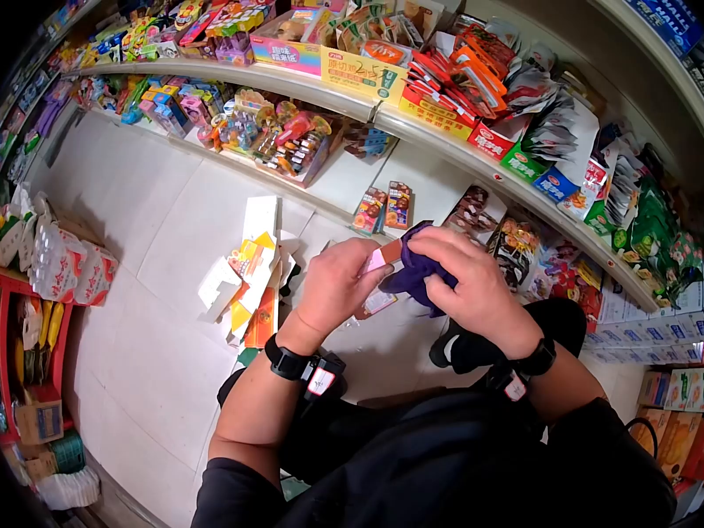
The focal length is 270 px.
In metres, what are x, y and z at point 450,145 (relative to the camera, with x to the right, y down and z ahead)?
(0.170, -0.209, 0.421)

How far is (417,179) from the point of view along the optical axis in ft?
2.695

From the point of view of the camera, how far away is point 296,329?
32.2 centimetres

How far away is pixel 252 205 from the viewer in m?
0.917

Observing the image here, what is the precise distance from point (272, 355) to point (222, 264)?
653 mm

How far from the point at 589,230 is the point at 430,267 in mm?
408

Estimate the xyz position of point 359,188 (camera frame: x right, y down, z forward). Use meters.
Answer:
(0.024, -0.266, 0.930)

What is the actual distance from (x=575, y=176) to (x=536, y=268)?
46.4 centimetres

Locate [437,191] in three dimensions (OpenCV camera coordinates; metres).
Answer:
(0.268, -0.230, 0.806)

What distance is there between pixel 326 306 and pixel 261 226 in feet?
2.252

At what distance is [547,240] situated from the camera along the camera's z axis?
2.611 ft

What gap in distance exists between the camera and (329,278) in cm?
30.0

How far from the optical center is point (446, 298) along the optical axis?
10.52 inches

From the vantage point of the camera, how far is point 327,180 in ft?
2.763

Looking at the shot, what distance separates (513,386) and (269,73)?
0.677 metres

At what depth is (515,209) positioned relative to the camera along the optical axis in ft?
2.473

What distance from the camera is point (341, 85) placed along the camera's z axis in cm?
42.6

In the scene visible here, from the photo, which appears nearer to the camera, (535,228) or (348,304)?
(348,304)

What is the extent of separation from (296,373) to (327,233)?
0.702 metres

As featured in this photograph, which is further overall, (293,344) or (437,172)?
(437,172)
